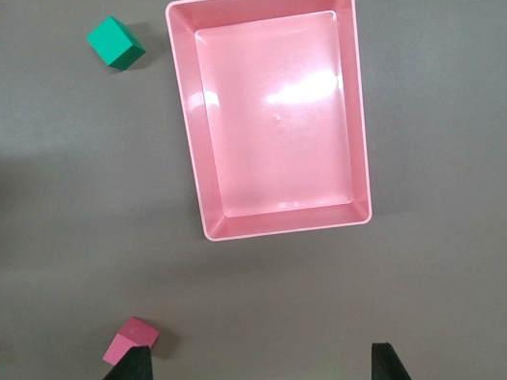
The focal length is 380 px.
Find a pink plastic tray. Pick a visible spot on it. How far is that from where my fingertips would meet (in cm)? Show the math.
Where the fingertips would meet: pixel (262, 349), depth ≈ 16.4 cm
Pink plastic tray: pixel (268, 61), depth ≈ 58.1 cm
Forward = object depth − fingertip depth = 58.1 − 16.4 = 41.7 cm
Right of the fingertips ≈ -1.8 cm
Down from the fingertips ≈ -29.6 cm
Total distance = √(forward² + right² + down²) = √(41.7² + (-1.8)² + (-29.6)²) = 51.2 cm
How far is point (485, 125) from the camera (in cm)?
59.7
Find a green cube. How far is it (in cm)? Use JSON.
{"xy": [113, 42], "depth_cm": 53.2}
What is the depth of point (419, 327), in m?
0.68
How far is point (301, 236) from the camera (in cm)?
64.6
